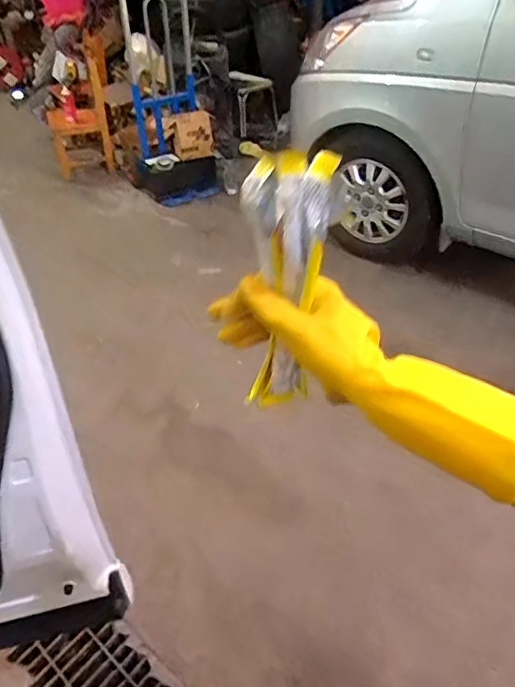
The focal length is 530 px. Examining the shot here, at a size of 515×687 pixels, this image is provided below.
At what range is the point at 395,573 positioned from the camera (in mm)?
1387

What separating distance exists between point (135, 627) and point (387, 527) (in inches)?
26.52

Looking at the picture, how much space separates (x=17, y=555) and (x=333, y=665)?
828 mm

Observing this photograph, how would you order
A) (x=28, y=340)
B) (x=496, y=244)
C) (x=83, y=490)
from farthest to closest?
1. (x=496, y=244)
2. (x=83, y=490)
3. (x=28, y=340)

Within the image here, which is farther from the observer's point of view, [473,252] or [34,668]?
[473,252]

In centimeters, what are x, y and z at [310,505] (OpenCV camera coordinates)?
(14.4, 43.5, 144.4)

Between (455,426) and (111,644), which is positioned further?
(111,644)

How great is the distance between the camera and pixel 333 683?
1.267m

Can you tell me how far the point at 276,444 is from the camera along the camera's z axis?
1453 mm

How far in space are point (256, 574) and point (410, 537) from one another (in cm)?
41.3

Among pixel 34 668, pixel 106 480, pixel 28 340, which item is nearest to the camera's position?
pixel 28 340

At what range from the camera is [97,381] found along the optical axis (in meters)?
1.863

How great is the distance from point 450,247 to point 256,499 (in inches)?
58.76

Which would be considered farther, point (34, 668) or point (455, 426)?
point (34, 668)

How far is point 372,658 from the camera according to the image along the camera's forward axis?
1307 millimetres

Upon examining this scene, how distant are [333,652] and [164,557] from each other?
49.6 cm

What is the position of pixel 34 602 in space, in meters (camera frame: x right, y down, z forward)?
(-0.416, 0.483, 1.015)

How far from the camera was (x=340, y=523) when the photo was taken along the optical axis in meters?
1.424

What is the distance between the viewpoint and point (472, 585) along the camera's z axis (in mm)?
1353

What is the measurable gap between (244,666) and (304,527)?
0.353m

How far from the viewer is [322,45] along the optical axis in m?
2.438

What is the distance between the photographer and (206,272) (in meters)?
2.387

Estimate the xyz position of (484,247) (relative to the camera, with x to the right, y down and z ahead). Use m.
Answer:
(0.993, -0.417, 2.306)
